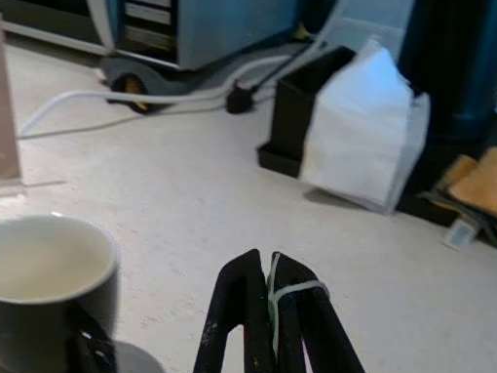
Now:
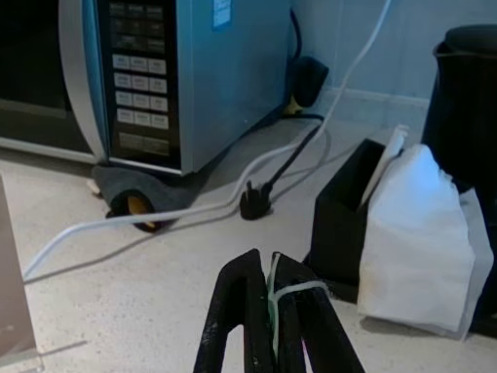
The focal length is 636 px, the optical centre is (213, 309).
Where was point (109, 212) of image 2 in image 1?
[108, 91]
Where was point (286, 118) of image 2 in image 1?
[292, 42]
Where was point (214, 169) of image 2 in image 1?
[213, 74]
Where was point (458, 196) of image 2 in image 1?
[411, 99]
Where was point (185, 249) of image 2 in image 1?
[169, 129]
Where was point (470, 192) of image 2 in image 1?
[423, 97]
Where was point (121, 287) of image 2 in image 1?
[105, 149]
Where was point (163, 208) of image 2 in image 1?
[155, 93]
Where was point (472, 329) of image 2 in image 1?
[398, 207]
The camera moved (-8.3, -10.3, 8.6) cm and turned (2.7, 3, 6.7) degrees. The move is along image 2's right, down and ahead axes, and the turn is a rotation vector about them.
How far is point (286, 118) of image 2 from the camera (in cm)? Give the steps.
Same point in image 1: (292, 42)
Lens distortion: small
Corrected for the turn = (292, 42) rotated by (-2.7, -3, -6.7) degrees = (228, 72)
Shift in x = 228 - 286 = -58 px
Pixels from centre = 228 - 213 = 15 px
Depth = (focal length * move right - pixels from centre * move ahead) / shift = (636 * (-8.3) - 15 * 8.6) / (-58) = (-5278.8 - 129) / (-58) = -5407.8 / (-58) = 93.2 cm
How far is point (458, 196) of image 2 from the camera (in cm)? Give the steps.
Same point in image 1: (411, 99)
Lens distortion: small
Corrected for the turn = (411, 99) rotated by (-2.7, -3, -6.7) degrees = (349, 115)
Shift in x = 349 - 458 = -109 px
Pixels from centre = 349 - 213 = 136 px
Depth = (focal length * move right - pixels from centre * move ahead) / shift = (636 * (-8.3) - 136 * 8.6) / (-109) = (-5278.8 - 1169.6) / (-109) = -6448.4 / (-109) = 59.2 cm
